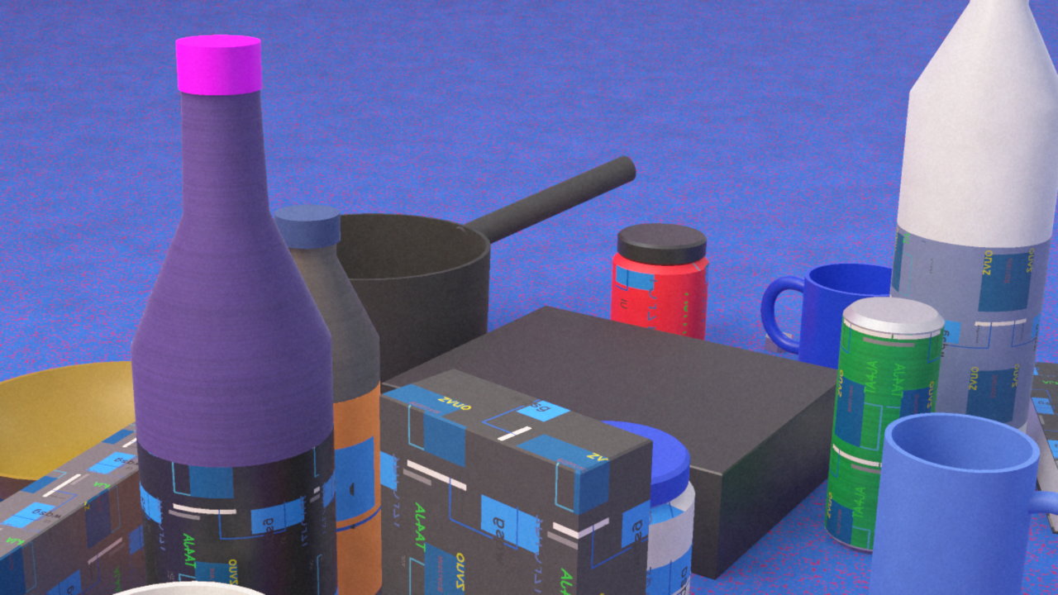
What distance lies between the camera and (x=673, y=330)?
3.454 ft

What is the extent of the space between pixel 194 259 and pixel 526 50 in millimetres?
2055

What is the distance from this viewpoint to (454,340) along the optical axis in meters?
0.993

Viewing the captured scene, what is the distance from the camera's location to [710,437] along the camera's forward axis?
80.1cm

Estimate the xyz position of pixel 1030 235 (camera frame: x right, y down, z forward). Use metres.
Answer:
(0.283, -0.035, 0.832)

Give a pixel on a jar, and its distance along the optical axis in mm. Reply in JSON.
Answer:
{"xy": [661, 278], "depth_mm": 1040}

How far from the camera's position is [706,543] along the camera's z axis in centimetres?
77.2

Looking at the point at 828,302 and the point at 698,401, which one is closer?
the point at 698,401

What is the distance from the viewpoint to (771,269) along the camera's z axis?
4.330 ft

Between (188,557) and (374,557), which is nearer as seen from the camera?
(188,557)

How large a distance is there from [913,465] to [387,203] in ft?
3.077

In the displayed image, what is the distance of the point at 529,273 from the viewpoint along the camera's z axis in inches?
51.04

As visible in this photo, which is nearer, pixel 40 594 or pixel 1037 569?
pixel 40 594

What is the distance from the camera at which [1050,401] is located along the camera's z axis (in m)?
0.931

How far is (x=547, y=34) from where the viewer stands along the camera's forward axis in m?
2.749

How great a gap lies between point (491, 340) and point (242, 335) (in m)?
0.418

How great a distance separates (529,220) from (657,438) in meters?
0.436

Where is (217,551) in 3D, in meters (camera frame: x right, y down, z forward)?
(-0.117, 0.095, 0.553)
